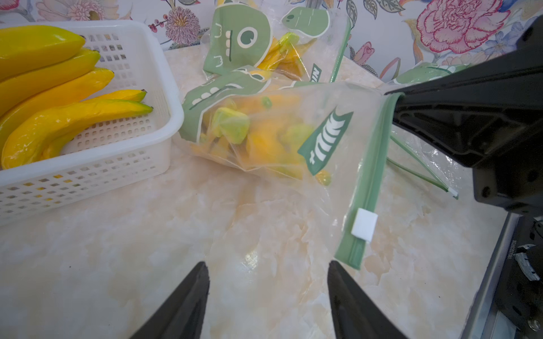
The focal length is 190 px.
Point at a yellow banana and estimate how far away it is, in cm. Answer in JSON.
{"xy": [51, 123], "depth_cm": 23.5}
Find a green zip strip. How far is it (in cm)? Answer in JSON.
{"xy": [349, 253], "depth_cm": 10.2}
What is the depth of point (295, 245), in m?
0.255
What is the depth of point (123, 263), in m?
0.217
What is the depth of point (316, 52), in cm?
39.7
